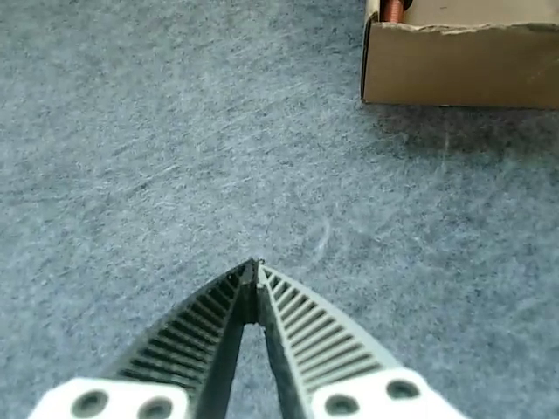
Given the spot at 272,308 and the spot at 463,161, the farther one from the lens is the spot at 463,161.
The distance from the camera to the spot at 307,257 is 6.6 in.
The distance separating the spot at 528,192 and the spot at 84,13 is roughly 10.7 in.
Going straight from the spot at 307,257 to the spot at 463,161 covers 3.2 in.
The image puts the spot at 528,192 at a depth of 6.5 in.
Looking at the spot at 58,342 and the spot at 84,13, what sits nearer the lens is the spot at 58,342.
The camera is separated from the spot at 257,178 by 7.3 in.
